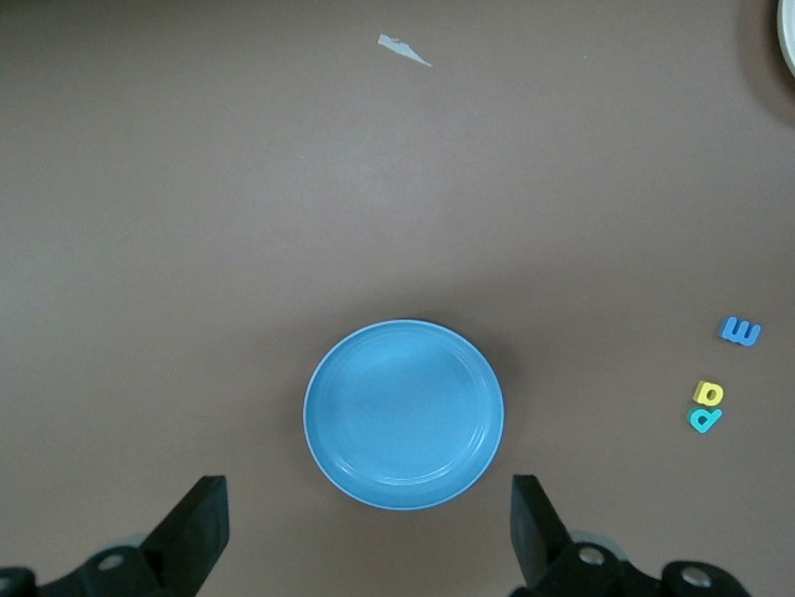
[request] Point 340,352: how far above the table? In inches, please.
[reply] 0.6 inches
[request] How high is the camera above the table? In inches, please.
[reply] 18.8 inches
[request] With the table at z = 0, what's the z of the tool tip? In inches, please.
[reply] 12.7 inches
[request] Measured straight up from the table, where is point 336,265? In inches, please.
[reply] 0.0 inches
